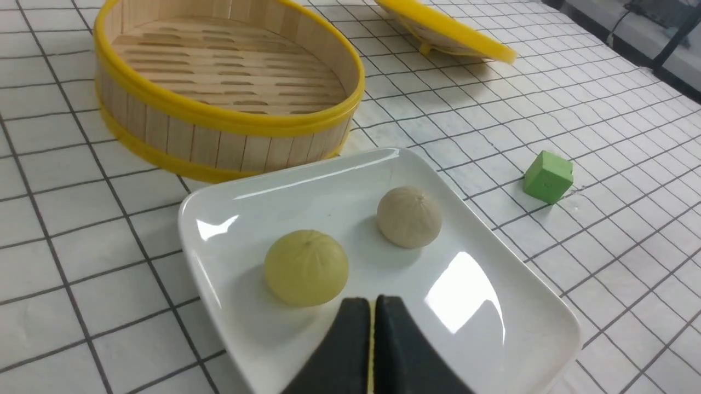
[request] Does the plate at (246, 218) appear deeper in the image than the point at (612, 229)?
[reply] no
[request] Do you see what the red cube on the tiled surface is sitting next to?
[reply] The cube on the surface is green, not red.
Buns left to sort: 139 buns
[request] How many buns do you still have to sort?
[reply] I still have 139 buns to sort.
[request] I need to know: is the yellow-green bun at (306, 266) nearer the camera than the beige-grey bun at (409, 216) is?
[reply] yes
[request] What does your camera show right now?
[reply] I see a white tray with rounded bun-like items in it, a round yellow-rimmed basket and a small cube on a surface marked with grid lines.
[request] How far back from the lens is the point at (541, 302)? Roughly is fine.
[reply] Roughly 39 cm.
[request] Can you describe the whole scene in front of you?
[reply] A white tray holding rounded, bun-like items in yellow-green and beige-grey sits on a white surface with a dark grid of lines. Behind it is a round slatted basket with a yellow rim, with another yellow-edged piece further back and a green cube off to the right. My dark gripper reaches in from the bottom of the view.
